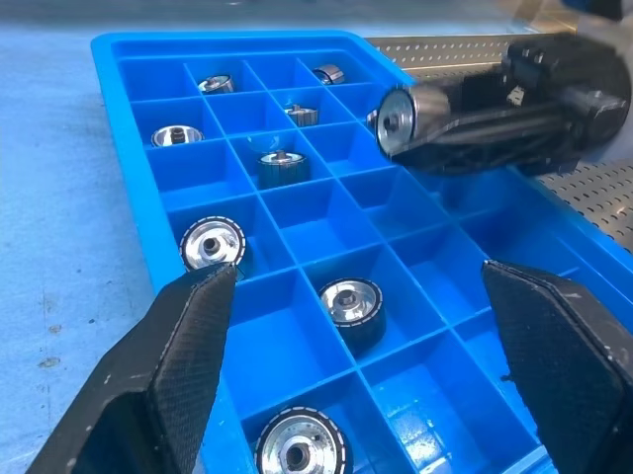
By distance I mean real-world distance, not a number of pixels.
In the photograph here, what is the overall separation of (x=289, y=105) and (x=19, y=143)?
0.20 meters

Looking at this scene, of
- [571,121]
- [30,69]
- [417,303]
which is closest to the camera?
[571,121]

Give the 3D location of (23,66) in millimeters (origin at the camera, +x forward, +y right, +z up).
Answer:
(356, -275, 165)

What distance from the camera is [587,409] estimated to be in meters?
0.07

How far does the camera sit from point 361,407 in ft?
0.53

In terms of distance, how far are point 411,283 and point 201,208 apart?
0.12m

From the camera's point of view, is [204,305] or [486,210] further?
[486,210]

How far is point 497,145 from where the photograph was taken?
16.6 cm

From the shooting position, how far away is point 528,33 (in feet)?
2.22

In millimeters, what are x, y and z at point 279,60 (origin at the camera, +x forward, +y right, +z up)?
(343, -33, 162)

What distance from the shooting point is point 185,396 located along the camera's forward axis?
2.73 inches

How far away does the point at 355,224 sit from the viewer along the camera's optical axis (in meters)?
0.23

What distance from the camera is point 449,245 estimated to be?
0.24m

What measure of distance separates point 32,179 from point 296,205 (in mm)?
183

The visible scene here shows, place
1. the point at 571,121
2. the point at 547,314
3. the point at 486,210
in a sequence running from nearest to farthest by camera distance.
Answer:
the point at 547,314
the point at 571,121
the point at 486,210

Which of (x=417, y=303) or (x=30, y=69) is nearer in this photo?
(x=417, y=303)

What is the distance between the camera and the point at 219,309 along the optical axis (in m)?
0.09

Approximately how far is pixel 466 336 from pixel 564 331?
0.14 m

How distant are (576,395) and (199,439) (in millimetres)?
70

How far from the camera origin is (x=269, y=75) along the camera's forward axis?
13.49 inches

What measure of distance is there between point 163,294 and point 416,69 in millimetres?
502

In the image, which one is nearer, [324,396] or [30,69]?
[324,396]

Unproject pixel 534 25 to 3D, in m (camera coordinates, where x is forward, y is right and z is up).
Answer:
(0.711, 0.409, 0.408)
